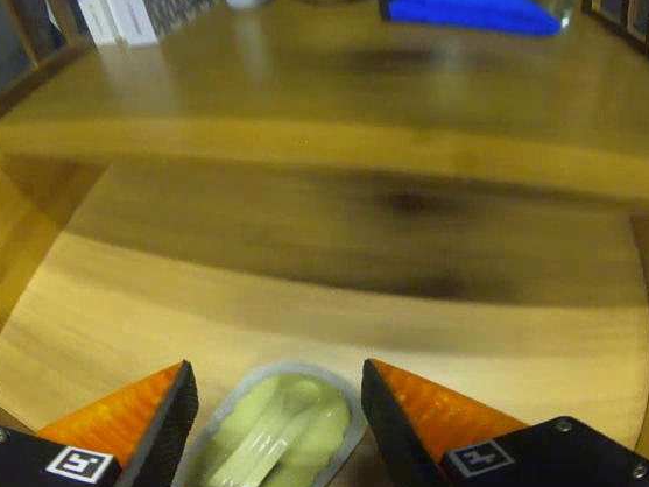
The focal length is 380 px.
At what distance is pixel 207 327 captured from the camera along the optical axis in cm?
23.0

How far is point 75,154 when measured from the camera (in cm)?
17.4

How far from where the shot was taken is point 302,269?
0.837 feet

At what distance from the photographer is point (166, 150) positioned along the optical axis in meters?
0.16

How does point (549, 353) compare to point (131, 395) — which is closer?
point (131, 395)

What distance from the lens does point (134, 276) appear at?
0.836 ft

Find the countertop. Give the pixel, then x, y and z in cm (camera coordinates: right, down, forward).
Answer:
(355, 100), at (1.7, -8.0, 17.6)

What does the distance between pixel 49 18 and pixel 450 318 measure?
42.9 cm

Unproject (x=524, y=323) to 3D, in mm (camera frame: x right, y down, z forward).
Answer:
(129, 61, 217)

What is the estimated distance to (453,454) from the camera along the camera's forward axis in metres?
0.07

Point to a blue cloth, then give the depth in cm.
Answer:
(472,5), 22.4 cm

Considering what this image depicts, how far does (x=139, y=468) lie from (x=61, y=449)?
2.1 cm

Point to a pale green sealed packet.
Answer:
[273, 447]

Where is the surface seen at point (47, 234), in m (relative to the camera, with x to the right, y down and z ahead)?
(-0.235, -0.003, 0.264)

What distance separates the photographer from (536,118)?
0.529ft

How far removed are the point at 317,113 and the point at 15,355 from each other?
29.1 centimetres

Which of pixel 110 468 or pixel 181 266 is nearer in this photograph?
pixel 110 468

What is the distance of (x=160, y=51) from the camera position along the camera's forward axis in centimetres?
24.3

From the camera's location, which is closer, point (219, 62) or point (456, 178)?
point (456, 178)

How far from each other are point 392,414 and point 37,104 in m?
0.32
